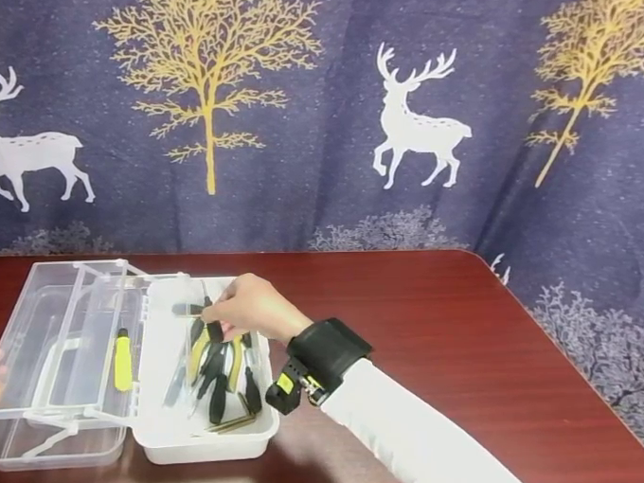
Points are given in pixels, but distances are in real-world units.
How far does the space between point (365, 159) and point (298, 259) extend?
249 mm

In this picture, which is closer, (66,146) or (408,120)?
(66,146)

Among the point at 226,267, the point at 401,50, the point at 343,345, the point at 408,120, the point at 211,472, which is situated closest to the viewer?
the point at 343,345

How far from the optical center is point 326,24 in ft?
1.923

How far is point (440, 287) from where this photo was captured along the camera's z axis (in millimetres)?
866

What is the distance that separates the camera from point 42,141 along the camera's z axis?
0.585 meters

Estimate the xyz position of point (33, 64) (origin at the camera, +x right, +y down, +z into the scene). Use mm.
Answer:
(-370, -255, 511)

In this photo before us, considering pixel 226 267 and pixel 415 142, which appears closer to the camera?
pixel 415 142

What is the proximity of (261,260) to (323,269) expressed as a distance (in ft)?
0.405

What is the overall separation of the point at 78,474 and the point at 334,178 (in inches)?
22.85

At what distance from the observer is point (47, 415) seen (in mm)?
398

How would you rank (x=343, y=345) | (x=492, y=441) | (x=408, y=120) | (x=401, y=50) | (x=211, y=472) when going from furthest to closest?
(x=408, y=120), (x=401, y=50), (x=492, y=441), (x=211, y=472), (x=343, y=345)

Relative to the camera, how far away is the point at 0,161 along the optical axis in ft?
1.861

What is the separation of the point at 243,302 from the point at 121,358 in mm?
190

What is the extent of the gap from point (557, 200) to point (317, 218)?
14.46 inches

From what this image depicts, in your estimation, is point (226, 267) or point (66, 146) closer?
point (66, 146)

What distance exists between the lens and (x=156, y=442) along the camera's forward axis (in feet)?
1.555

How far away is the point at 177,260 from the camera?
2.736ft

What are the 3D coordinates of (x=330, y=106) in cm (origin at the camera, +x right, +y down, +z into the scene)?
(1.2, -22.2, 66.4)

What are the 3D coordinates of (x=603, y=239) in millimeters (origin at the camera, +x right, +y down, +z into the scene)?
(378, -5, 695)

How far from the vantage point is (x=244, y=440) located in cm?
49.4

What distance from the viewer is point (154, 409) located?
20.90 inches

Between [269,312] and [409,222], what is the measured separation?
49.1cm
